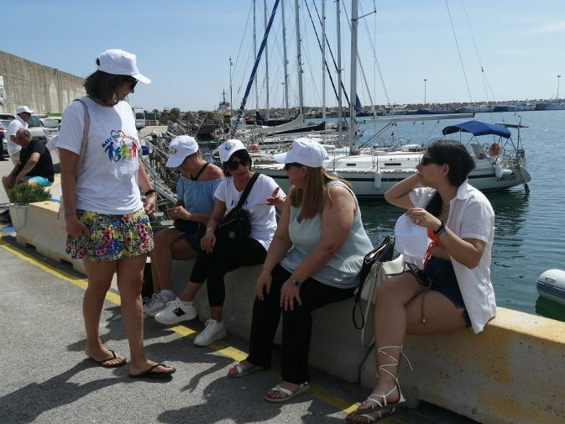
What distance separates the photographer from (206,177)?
5.59 meters

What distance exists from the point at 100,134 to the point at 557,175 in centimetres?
3295

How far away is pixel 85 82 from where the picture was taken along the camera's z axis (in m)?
3.81

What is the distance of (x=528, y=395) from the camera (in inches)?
123

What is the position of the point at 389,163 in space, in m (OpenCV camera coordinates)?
(4.08, -1.86, 22.55)

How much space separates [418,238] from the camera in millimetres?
3434

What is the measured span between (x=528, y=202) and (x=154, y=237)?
21303mm

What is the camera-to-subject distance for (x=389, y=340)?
3451 mm

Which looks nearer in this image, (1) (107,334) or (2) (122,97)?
(2) (122,97)

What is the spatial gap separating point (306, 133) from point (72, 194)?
30326mm

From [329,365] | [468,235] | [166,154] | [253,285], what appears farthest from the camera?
[166,154]

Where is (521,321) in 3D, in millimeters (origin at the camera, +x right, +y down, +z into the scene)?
(1349, 616, 3325)

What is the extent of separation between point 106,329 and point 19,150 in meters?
6.25

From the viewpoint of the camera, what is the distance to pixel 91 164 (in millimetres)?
3756

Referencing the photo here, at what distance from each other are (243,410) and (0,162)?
22.4m

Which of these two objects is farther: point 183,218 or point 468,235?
point 183,218

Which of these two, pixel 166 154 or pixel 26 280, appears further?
pixel 166 154

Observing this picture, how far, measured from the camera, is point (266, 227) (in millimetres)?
5087

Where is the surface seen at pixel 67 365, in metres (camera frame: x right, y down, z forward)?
(-1.59, 1.13, 4.29)

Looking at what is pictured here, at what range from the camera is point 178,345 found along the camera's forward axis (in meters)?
4.78

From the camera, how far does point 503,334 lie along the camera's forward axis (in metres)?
3.23

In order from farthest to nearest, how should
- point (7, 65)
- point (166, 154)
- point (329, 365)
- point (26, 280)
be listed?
point (7, 65)
point (166, 154)
point (26, 280)
point (329, 365)

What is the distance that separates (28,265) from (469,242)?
18.7 feet
